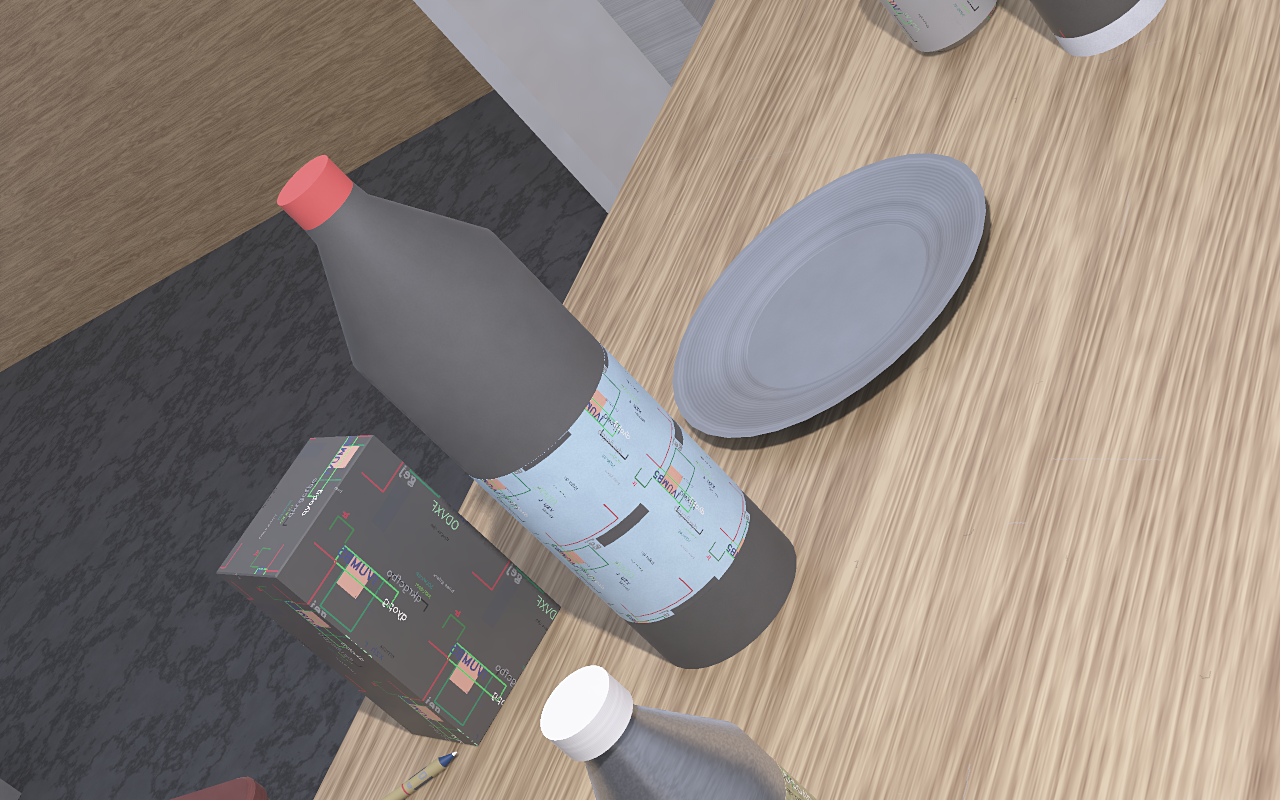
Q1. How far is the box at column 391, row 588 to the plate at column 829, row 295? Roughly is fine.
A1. ~31 centimeters.

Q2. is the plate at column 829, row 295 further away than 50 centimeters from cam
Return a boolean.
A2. True

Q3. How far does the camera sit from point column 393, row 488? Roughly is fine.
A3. ~99 centimeters.

